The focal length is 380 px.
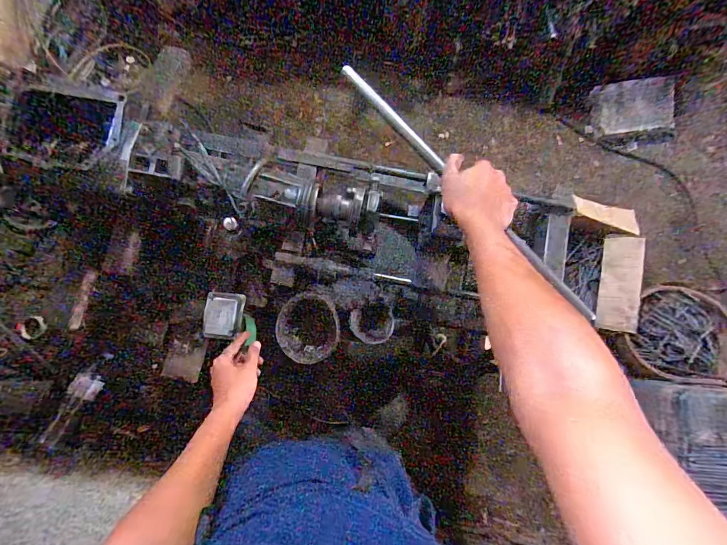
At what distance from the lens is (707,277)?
1.38 metres

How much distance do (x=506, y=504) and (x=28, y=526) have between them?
1042 millimetres

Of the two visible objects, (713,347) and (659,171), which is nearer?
(713,347)

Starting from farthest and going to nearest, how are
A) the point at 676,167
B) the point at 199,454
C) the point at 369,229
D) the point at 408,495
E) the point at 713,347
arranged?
1. the point at 676,167
2. the point at 713,347
3. the point at 369,229
4. the point at 408,495
5. the point at 199,454

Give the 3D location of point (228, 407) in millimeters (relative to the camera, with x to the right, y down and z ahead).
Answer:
(-186, 185, 526)

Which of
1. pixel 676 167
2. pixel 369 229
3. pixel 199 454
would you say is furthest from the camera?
pixel 676 167

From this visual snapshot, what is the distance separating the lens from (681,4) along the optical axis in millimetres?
1247

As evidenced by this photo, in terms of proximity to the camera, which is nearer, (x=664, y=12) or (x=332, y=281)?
(x=332, y=281)

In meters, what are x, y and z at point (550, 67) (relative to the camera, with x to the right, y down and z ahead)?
(0.678, -0.743, 1.389)

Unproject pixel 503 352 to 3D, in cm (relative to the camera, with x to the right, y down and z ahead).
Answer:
(12.4, 7.1, 33.8)

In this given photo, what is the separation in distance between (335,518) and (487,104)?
1.44m

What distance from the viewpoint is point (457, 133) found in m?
1.48

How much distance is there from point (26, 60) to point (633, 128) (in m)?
2.21

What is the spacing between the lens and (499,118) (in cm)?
146.3

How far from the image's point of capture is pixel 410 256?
2.184 feet

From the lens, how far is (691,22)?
4.149 feet

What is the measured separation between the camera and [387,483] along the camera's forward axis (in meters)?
0.55

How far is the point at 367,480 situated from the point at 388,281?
1.034 feet

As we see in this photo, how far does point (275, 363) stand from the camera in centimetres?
69.7

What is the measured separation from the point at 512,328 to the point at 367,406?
387 millimetres

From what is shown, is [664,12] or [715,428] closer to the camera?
[715,428]

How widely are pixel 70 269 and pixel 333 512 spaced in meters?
0.67

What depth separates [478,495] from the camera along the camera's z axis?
20.27 inches
